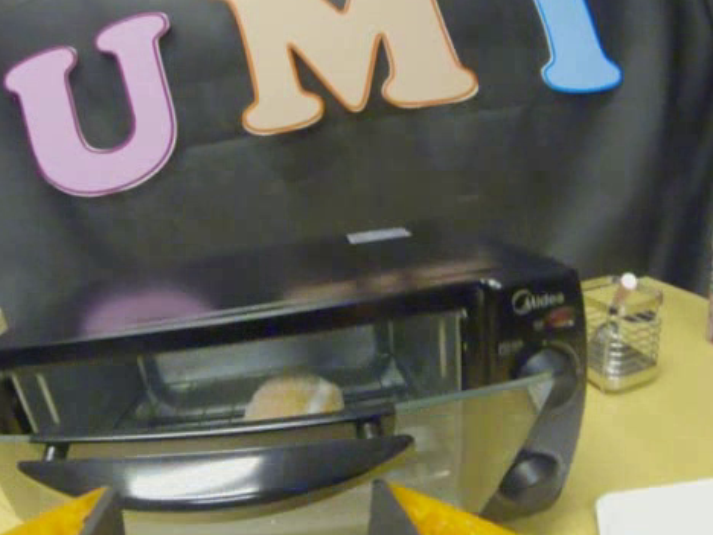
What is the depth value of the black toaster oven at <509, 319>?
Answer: About 23.0 cm.
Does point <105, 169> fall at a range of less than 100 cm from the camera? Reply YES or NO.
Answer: YES
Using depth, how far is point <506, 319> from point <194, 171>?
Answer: 58.1 cm
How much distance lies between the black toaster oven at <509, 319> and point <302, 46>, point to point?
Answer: Best guess: 59.7 cm.
